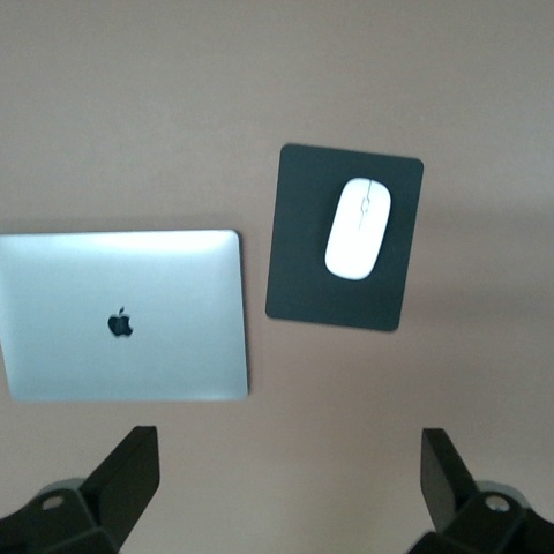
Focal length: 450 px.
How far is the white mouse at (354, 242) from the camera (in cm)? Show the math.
Actual size ~ 11.6 cm
Edges: (345, 278), (371, 180)
Size in the image = sqrt((371 - 345)**2 + (278 - 180)**2) = 101 px
Depth = focal length * actual size / size in the image = 450 * 11.6 / 101 = 51.7 cm
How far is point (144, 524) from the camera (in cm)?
61.4
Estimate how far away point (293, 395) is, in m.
0.572
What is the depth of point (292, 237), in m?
0.529
